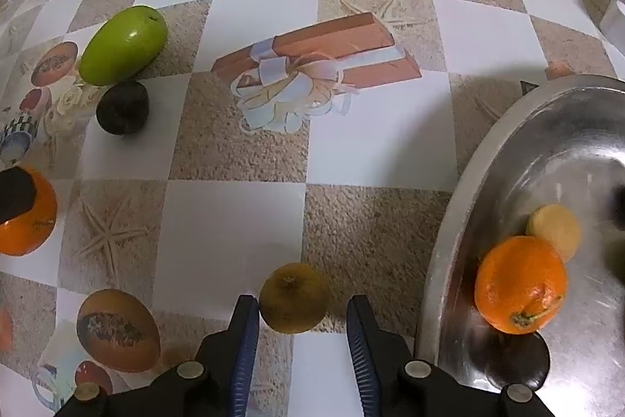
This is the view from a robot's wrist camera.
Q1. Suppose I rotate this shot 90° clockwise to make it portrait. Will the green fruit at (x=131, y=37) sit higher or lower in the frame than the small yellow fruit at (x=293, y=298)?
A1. Higher

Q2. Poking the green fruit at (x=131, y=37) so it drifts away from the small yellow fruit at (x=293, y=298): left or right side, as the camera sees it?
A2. Right

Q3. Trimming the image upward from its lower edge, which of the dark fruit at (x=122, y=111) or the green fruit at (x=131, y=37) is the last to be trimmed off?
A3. The green fruit

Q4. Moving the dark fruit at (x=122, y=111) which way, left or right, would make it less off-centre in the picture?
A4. Right

